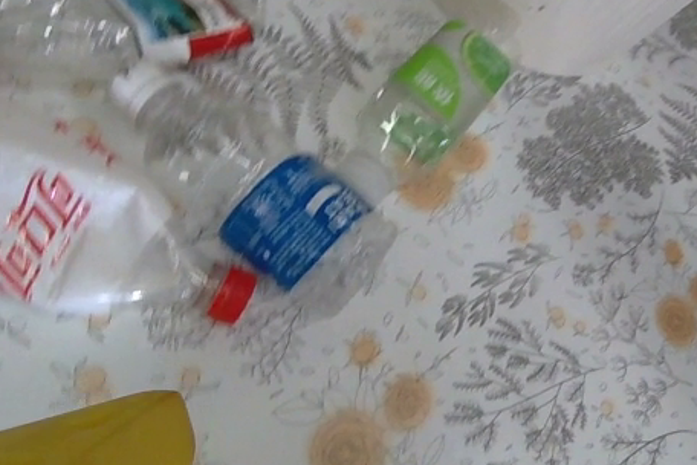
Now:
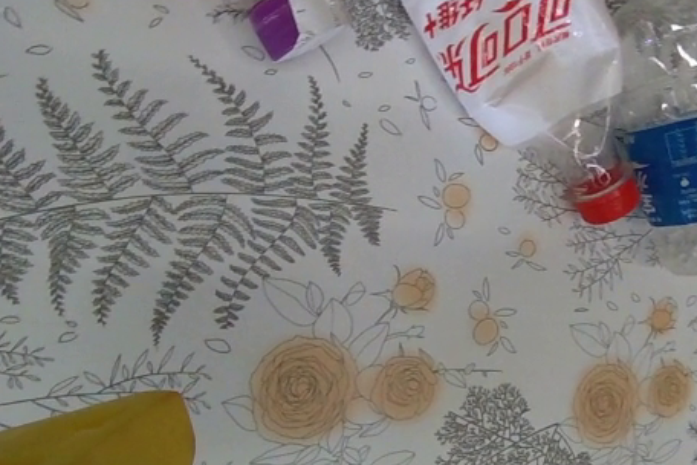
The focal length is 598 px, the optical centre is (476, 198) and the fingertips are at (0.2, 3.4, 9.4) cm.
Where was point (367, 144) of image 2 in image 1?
out of view
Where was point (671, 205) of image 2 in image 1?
[278, 274]
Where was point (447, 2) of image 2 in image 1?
out of view
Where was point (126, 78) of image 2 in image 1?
out of view
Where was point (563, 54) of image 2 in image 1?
[99, 219]
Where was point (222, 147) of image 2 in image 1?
out of view
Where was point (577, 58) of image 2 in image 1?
[113, 215]
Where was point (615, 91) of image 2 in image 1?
[163, 218]
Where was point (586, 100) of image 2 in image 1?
[139, 243]
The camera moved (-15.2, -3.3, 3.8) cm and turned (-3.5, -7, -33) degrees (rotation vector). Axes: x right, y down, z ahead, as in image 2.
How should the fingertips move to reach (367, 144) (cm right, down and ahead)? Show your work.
Same point in image 1: out of view, so can't triangulate
Estimated depth ≈ 24.5 cm
Right of the camera = (x - centre x) * depth / focal length = (367 - 476) * 24.5 / 598 = -4.5 cm
Down from the camera = (y - centre y) * depth / focal length = (144 - 198) * 24.5 / 598 = -2.2 cm
From the fingertips = (right, down, depth) - fingertips = (-4.5, -2.2, 24.5) - (0.2, 3.4, 9.4) = (-4.7, -5.6, 15.1) cm
Between the fingers? no
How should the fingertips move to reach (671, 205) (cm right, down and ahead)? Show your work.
Same point in image 1: (278, 274)
Lens distortion: small
With the camera's turn undone = (278, 274) rotated by (3.5, 7, 33) degrees = (354, 141)
Disparity in x = 354 - 671 = -317 px
Pixels from centre = 354 - 476 = -122 px
Depth = (focal length * move right - pixels from centre * move ahead) / disparity = (598 * (-15.2) - (-122) * 3.8) / (-317) = (-9089.6 - (-463.6)) / (-317) = -8626 / (-317) = 27.2 cm
Right of the camera = (x - centre x) * depth / focal length = (671 - 476) * 27.2 / 598 = 8.9 cm
Down from the camera = (y - centre y) * depth / focal length = (205 - 198) * 27.2 / 598 = 0.3 cm
From the fingertips = (right, down, depth) - fingertips = (8.9, 0.3, 27.2) - (0.2, 3.4, 9.4) = (8.7, -3.1, 17.8) cm
Between the fingers? no
